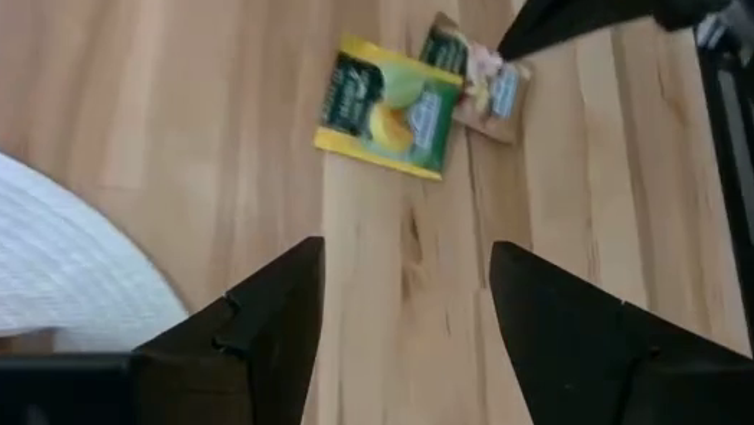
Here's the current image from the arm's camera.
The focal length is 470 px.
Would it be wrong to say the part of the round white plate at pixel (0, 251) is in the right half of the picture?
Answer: yes
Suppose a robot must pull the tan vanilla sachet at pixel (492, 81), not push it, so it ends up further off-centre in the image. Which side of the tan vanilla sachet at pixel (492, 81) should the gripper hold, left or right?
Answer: right
